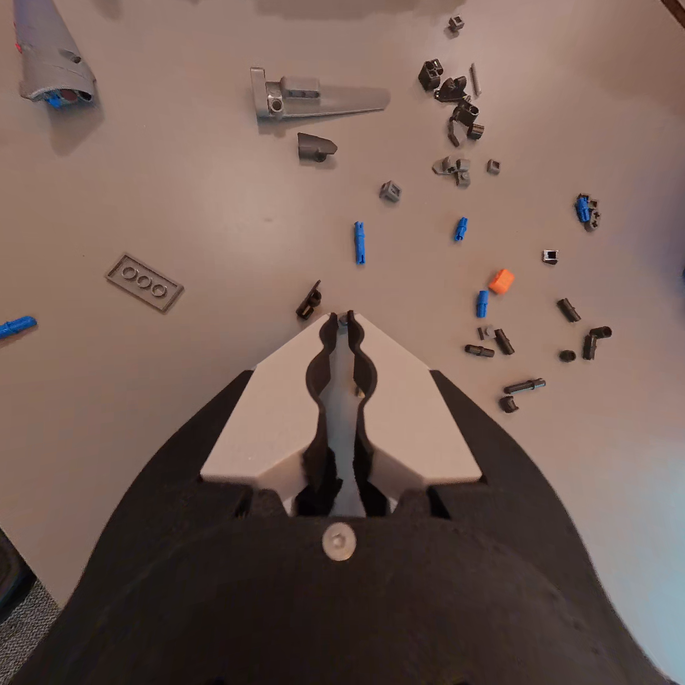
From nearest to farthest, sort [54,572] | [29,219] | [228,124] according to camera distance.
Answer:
[54,572] → [29,219] → [228,124]

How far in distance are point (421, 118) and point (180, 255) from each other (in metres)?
0.176

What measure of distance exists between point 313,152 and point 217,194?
60 millimetres

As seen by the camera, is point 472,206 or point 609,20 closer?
point 472,206

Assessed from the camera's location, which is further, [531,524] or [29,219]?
[29,219]

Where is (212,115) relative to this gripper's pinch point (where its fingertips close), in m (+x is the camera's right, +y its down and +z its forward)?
(-0.075, -0.115, 0.013)

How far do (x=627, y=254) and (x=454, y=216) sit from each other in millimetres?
131

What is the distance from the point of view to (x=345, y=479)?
146 millimetres

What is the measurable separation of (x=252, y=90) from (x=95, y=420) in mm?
200

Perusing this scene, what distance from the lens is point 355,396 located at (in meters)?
0.154

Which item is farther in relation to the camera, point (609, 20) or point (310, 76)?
point (609, 20)

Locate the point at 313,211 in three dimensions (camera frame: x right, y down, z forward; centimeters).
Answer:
(-1.7, -7.6, 16.7)

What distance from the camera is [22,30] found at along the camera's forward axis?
0.141 metres

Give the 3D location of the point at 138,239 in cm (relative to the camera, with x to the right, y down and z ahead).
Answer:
(-10.4, -5.3, 14.7)

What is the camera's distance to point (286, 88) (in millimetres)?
167

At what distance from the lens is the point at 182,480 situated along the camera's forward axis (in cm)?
6.2

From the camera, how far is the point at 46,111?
0.490ft

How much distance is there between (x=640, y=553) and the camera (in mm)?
167

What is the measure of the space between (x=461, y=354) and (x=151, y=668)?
16.6cm

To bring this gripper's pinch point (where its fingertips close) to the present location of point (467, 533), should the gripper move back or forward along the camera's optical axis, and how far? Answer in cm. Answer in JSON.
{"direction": "back", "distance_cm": 10.2}

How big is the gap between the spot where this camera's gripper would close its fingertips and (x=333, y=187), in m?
0.080

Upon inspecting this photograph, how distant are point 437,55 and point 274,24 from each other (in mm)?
111

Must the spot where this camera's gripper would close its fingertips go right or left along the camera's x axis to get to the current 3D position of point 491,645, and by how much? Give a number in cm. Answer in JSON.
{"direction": "right", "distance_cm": 2.0}

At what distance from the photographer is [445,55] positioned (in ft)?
0.662

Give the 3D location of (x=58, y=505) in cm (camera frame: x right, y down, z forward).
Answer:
(-12.2, 7.0, 12.4)

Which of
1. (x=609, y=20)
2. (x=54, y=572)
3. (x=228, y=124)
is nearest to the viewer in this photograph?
(x=54, y=572)

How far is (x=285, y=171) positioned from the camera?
16.8cm
